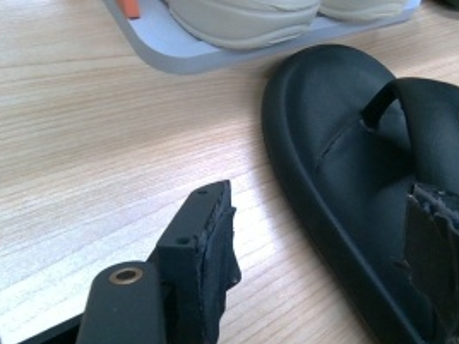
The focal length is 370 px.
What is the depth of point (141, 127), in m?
0.180
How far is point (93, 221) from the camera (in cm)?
15.3
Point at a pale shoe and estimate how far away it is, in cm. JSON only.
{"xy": [233, 23], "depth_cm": 18.8}
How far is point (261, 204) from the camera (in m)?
0.185
